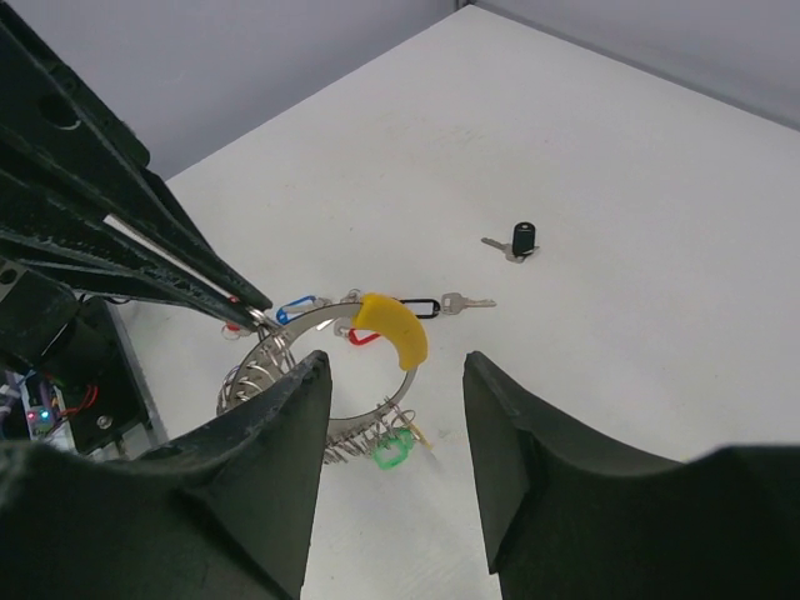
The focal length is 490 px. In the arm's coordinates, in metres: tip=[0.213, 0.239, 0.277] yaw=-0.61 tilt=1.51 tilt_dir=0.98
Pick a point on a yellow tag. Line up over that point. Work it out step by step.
Yellow tag: at (384, 315)
Spot straight below the gripper: (472, 529)
Gap right in the image ≈ -0.014 m
Gap up in the image ≈ 0.041 m
Image right, in the arm's axes = (cos(yaw), sin(yaw)) = (cos(-0.61), sin(-0.61)) = (0.820, -0.573)
Image up, in the arm's axes = (-sin(yaw), cos(yaw)) = (0.573, 0.820)
Move = gap right * image right + gap up * image up = -0.014 * (0.820, -0.573) + 0.041 * (0.573, 0.820) = (0.012, 0.042) m
New position = tip + move = (0.213, 0.239) + (0.012, 0.042) = (0.225, 0.281) m
Distance to move = sqrt(0.012^2 + 0.042^2) = 0.044 m
Lined up already (within 0.02 m)? 0.044 >= 0.02, so no
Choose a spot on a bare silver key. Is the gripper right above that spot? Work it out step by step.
Bare silver key: at (454, 303)
Spot straight below the gripper: (472, 529)
Gap right in the image ≈ -0.002 m
Gap up in the image ≈ 0.204 m
Image right, in the arm's axes = (cos(yaw), sin(yaw)) = (cos(-0.61), sin(-0.61)) = (0.820, -0.573)
Image up, in the arm's axes = (-sin(yaw), cos(yaw)) = (0.573, 0.820)
Move = gap right * image right + gap up * image up = -0.002 * (0.820, -0.573) + 0.204 * (0.573, 0.820) = (0.115, 0.168) m
New position = tip + move = (0.213, 0.239) + (0.115, 0.168) = (0.328, 0.407) m
Distance to move = sqrt(0.115^2 + 0.168^2) = 0.204 m
Lined up (within 0.02 m)? 0.204 >= 0.02, so no
